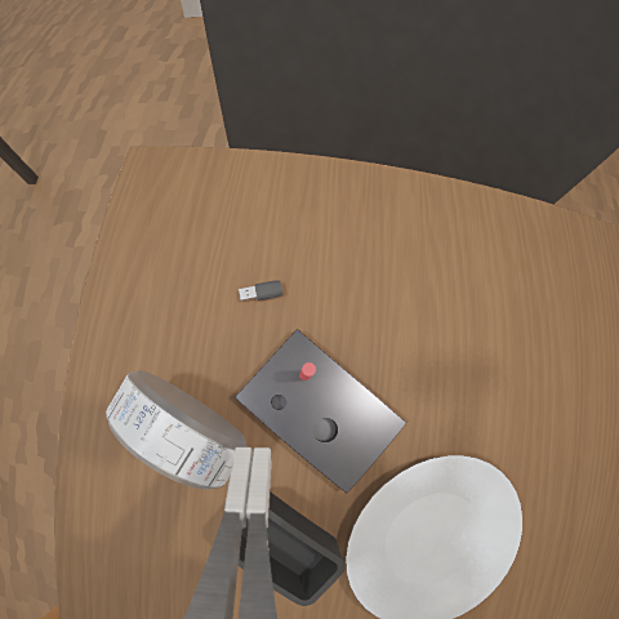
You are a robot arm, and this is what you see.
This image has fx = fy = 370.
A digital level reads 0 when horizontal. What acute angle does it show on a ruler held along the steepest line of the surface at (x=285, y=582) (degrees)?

approximately 89 degrees

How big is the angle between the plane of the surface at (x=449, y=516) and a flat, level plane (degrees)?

approximately 0 degrees

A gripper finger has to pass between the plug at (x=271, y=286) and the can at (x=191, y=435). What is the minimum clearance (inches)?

approximately 3 inches

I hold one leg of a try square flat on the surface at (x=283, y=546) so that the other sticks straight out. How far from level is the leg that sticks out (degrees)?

approximately 90 degrees

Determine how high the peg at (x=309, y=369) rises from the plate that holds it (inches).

approximately 2 inches

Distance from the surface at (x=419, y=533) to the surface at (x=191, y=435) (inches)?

approximately 7 inches

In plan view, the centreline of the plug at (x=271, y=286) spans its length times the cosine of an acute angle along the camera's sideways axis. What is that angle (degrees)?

approximately 12 degrees

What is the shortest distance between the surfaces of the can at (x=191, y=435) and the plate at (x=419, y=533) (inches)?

approximately 4 inches

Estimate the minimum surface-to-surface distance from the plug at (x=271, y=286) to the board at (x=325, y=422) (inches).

approximately 1 inch

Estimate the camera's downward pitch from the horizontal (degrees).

approximately 76 degrees

